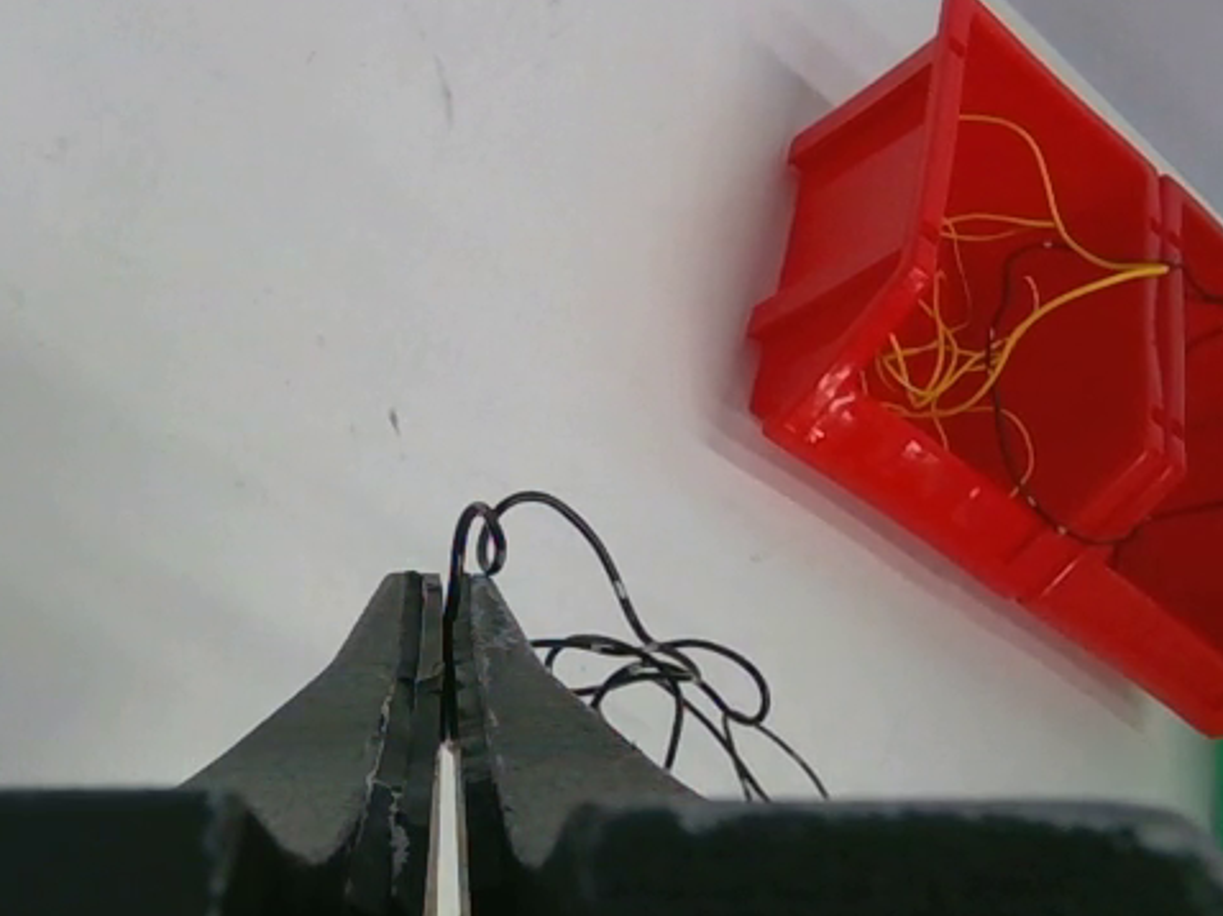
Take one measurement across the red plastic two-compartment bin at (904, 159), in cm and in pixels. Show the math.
Physical span ≈ 18.3 cm
Edge pixels: (793, 143), (1165, 494)
Span in pixels = √((1165 - 793)² + (494 - 143)²) = 511 px
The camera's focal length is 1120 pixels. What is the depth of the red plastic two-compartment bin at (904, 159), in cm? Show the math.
Distance from the camera = focal length · physical span / span in pixels = 1120 · 18.3 / 511 = 40.1 cm
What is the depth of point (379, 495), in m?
0.305
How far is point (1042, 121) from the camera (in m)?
0.414
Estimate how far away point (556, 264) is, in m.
0.364
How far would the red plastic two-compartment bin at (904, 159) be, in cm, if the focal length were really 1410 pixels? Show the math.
Distance from the camera = focal length · physical span / span in pixels = 1410 · 18.3 / 511 = 50.5 cm
